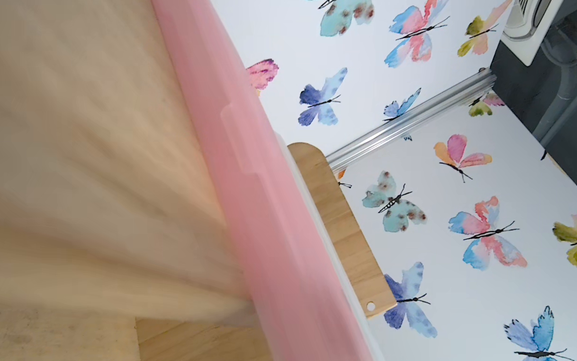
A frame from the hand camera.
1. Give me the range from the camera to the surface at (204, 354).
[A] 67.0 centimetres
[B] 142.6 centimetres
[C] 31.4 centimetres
[C] 31.4 centimetres
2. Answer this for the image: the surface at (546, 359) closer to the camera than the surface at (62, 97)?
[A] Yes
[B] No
[B] No
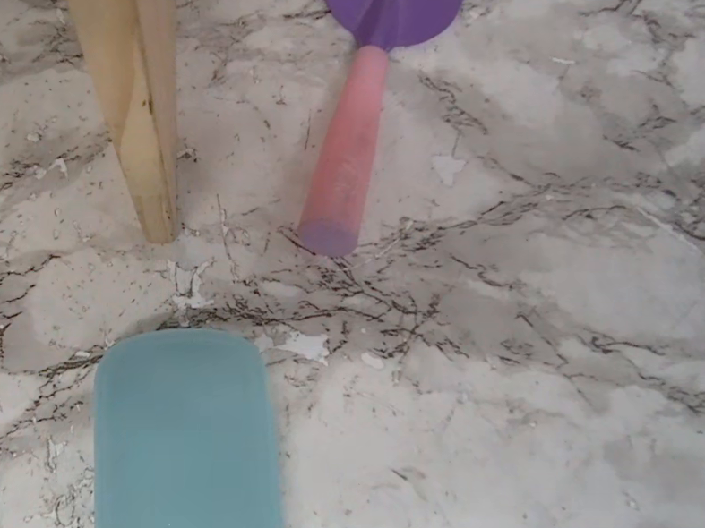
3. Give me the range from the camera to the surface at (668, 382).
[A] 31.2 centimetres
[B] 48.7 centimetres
[A] 31.2 centimetres
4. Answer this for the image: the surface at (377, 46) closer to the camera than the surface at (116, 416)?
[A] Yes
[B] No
[B] No
